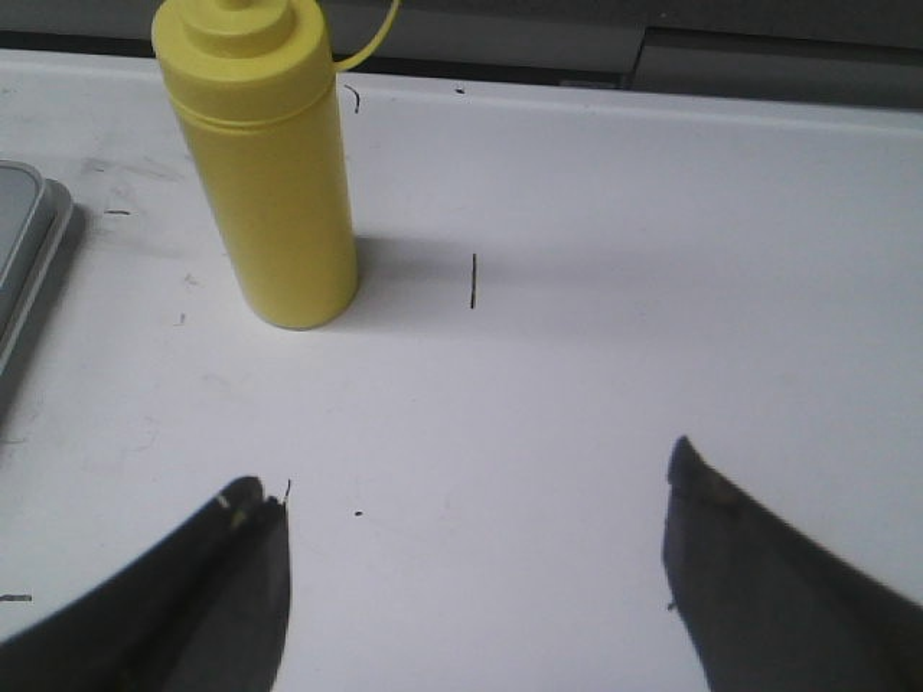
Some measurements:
gripper move to the bottle (L/R, U/D, F/B):
left: 7 centimetres, up: 7 centimetres, forward: 16 centimetres
